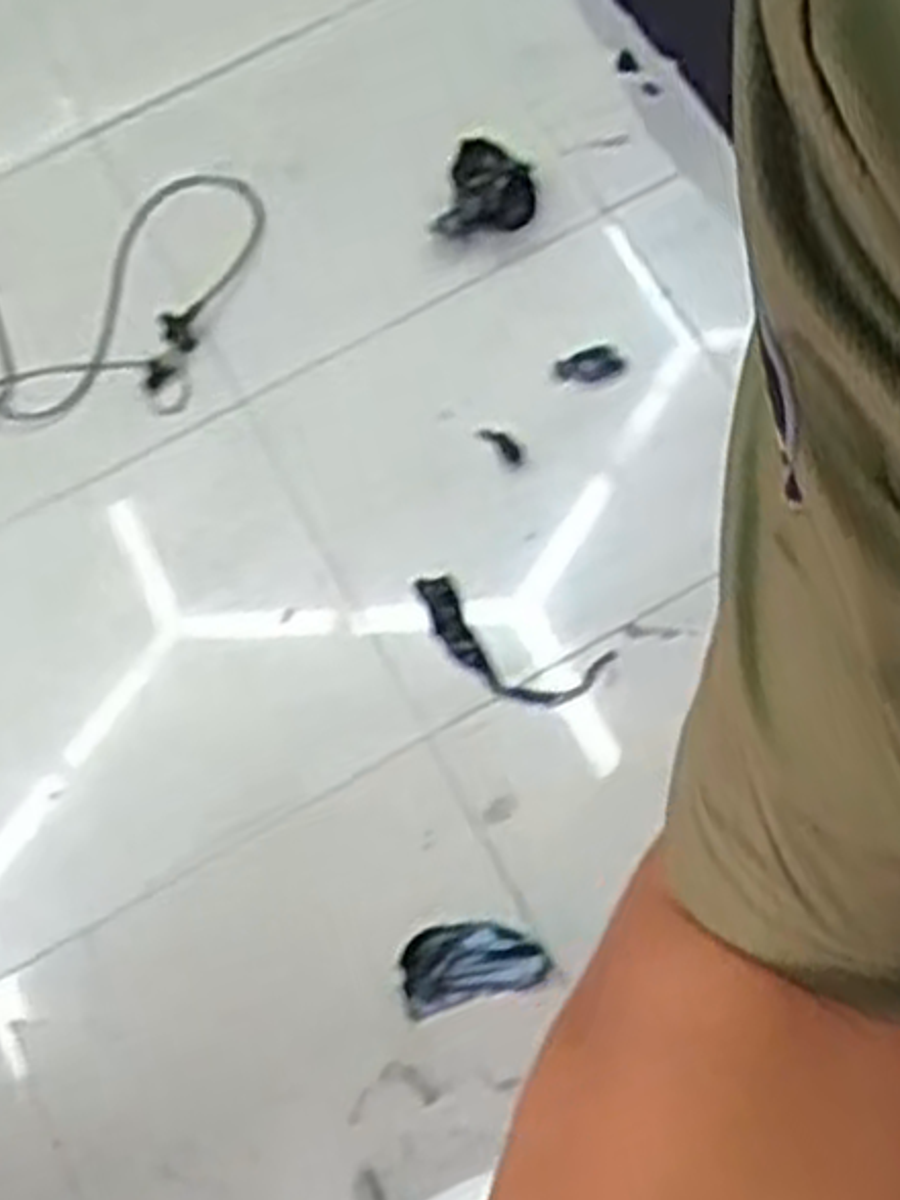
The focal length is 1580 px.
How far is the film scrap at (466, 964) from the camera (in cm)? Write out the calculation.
Endpoints: (400, 988), (546, 948)
Real size ≈ 18.0 cm
Size in pixels = √((546 − 400)² + (988 − 948)²) = 151 px
Distance = focal length × real size / size in pixels = 1580 × 18.0 / 151 = 188.3 cm
